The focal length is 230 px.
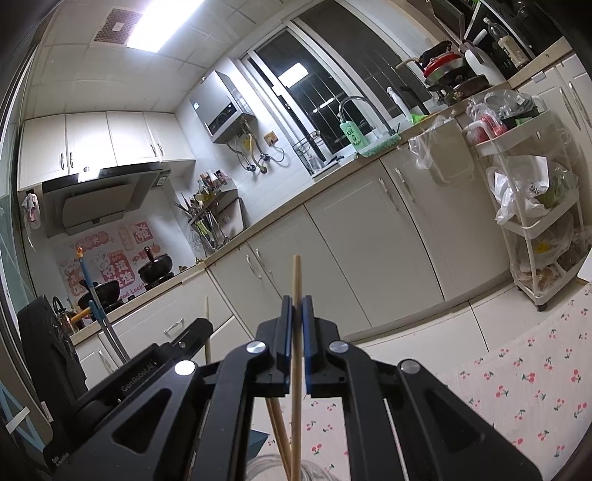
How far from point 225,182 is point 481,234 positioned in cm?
167.0

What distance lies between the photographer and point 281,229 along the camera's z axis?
103.8 centimetres

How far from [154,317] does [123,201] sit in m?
0.993

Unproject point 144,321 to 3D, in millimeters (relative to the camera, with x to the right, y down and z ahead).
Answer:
(-724, 347, 860)

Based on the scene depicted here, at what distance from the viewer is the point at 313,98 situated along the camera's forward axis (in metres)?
1.389

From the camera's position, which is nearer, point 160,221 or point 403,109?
point 403,109

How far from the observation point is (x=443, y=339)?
2.376ft

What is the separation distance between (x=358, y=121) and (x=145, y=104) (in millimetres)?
1799

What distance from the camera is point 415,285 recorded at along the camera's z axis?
87.3 centimetres

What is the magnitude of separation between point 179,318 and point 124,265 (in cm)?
75.5

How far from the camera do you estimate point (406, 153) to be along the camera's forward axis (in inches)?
28.09

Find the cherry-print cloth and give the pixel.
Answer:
(525, 391)

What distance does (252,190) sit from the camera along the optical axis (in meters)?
1.655

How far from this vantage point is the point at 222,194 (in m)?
1.613

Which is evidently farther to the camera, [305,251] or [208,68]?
[208,68]

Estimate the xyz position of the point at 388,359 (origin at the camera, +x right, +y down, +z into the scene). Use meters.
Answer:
(0.388, 0.477, 0.837)

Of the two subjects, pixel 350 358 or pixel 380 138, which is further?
pixel 380 138

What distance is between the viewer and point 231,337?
1.235 m
